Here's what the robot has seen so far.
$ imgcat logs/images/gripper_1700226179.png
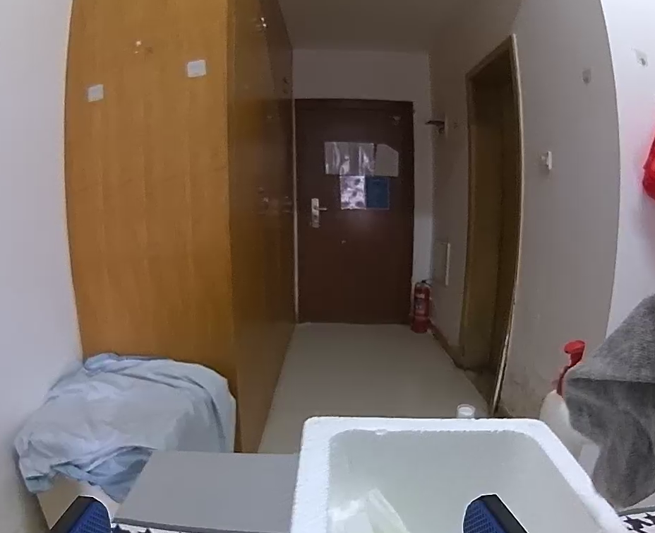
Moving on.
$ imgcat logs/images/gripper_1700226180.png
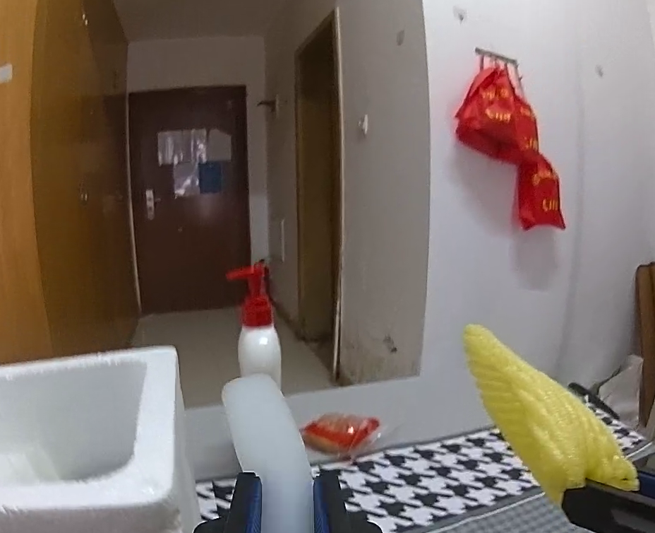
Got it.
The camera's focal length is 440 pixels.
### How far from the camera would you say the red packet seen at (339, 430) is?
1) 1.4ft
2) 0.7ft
1)

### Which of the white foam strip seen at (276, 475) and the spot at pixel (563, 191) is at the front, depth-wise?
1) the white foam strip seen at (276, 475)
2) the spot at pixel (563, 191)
1)

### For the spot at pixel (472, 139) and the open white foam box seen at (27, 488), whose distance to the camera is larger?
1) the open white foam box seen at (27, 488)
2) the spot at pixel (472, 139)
2)

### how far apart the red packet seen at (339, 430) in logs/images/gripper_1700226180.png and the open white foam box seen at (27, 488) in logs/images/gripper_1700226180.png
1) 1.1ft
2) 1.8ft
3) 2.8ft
1)

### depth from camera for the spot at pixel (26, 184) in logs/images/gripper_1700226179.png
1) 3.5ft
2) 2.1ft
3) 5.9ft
1)

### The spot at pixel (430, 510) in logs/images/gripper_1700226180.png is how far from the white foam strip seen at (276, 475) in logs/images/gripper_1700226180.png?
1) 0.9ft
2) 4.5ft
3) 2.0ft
1)

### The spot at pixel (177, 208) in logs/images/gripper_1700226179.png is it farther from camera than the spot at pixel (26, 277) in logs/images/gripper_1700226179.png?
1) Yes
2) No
1)

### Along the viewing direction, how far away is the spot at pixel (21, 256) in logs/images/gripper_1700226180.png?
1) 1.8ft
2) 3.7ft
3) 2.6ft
2)

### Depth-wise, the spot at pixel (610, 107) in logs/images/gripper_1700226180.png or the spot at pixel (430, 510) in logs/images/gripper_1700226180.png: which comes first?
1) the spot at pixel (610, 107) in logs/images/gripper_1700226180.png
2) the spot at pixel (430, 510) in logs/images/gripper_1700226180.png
2)

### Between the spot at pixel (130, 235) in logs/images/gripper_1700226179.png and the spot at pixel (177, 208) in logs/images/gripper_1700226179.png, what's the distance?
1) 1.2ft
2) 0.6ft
2)

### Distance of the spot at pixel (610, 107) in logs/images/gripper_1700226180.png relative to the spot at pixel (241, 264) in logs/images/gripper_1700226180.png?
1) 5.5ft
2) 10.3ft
2)

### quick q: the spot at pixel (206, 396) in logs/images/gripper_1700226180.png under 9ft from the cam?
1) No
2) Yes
2)

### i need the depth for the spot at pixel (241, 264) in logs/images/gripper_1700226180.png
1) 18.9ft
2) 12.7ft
2)

